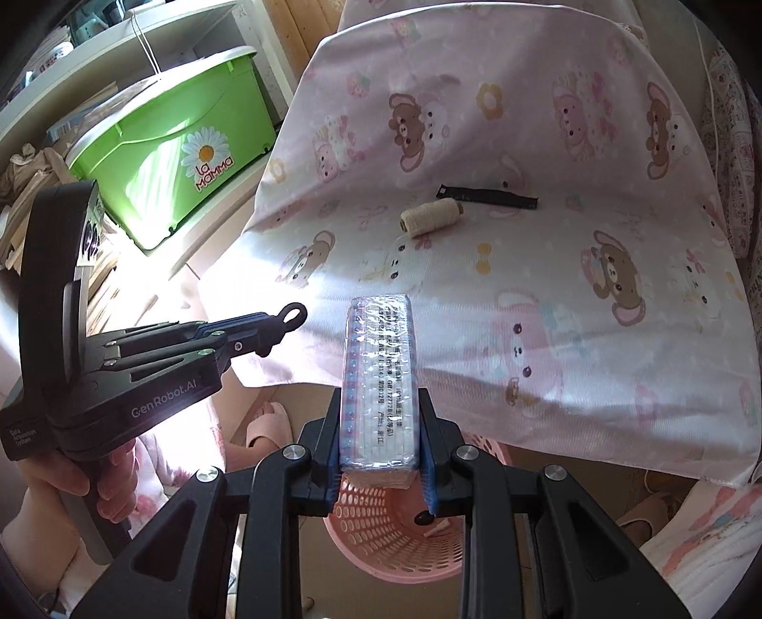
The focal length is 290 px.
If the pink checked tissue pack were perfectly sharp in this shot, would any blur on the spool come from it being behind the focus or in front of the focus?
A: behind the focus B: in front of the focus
A: behind the focus
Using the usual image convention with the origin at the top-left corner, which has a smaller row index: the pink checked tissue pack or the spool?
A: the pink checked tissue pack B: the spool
B: the spool
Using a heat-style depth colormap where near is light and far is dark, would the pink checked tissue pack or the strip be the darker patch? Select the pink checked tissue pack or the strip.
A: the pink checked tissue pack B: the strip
B: the strip
